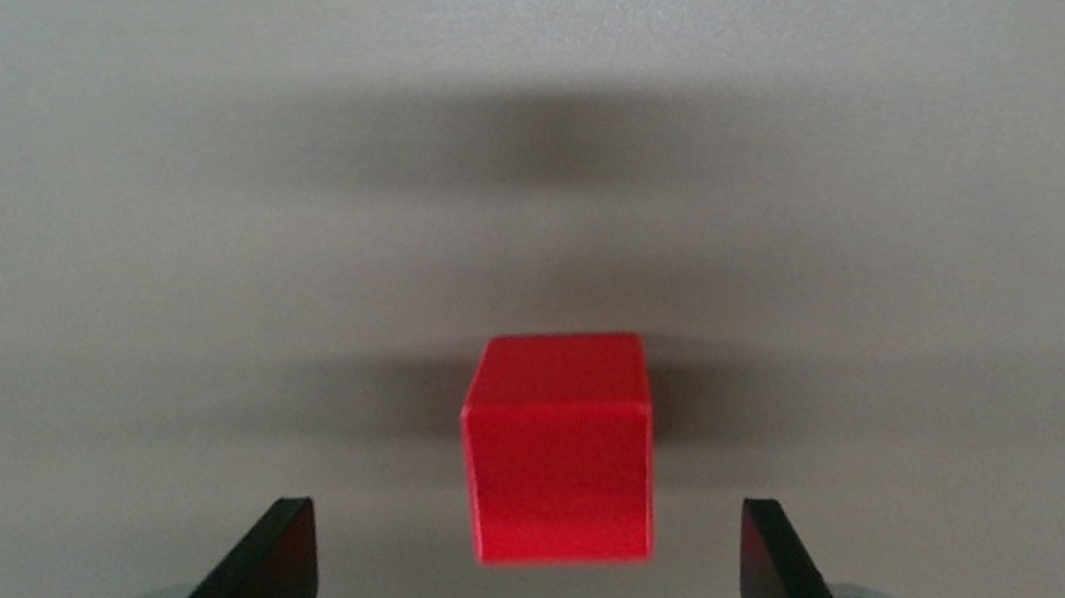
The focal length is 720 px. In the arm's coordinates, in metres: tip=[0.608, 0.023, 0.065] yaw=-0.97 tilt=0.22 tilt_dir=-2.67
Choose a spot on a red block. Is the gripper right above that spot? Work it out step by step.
Red block: pixel (559, 403)
Spot straight below the gripper: (538, 449)
Gap right in the image ≈ 0.005 m
Gap up in the image ≈ 0.013 m
Image right, in the arm's axes = (cos(yaw), sin(yaw)) = (cos(-0.97), sin(-0.97)) = (0.565, -0.825)
Image up, in the arm's axes = (-sin(yaw), cos(yaw)) = (0.825, 0.565)
Move = gap right * image right + gap up * image up = 0.005 * (0.565, -0.825) + 0.013 * (0.825, 0.565) = (0.014, 0.003) m
Goal = tip + move = (0.608, 0.023) + (0.014, 0.003) = (0.622, 0.026) m
Distance to move = sqrt(0.014^2 + 0.003^2) = 0.014 m
Lined up (within 0.02 m)? 0.014 < 0.02, so yes
